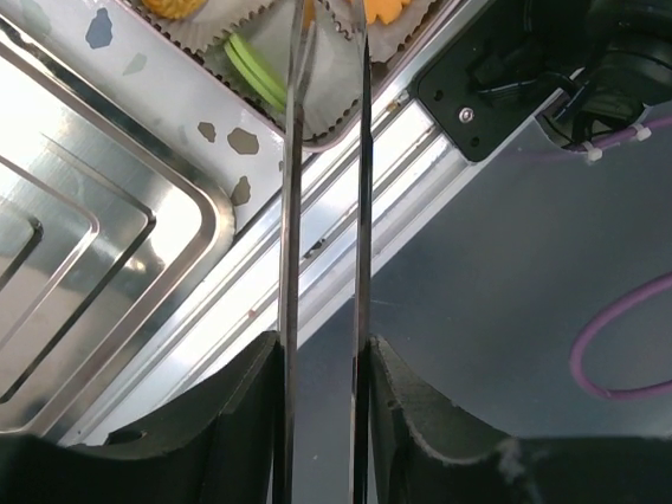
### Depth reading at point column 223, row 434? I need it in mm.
about 76 millimetres

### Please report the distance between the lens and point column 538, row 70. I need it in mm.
about 273 millimetres

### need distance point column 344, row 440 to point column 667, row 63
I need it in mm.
about 337 millimetres

